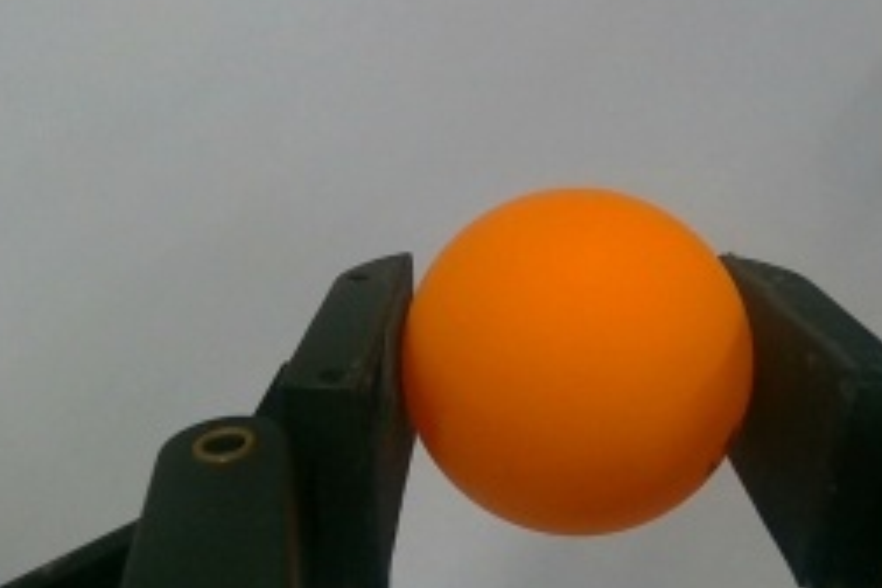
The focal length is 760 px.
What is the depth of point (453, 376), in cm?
8.7
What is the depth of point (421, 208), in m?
0.28
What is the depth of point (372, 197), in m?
0.28
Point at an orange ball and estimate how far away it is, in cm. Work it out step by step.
Pixel: (575, 327)
Edges: (404, 362), (750, 362)
Span in pixels = 750 - 404 = 346 px
Physical span ≈ 4.1 cm
Depth = focal length · physical span / span in pixels = 760 · 4.1 / 346 = 9.0 cm
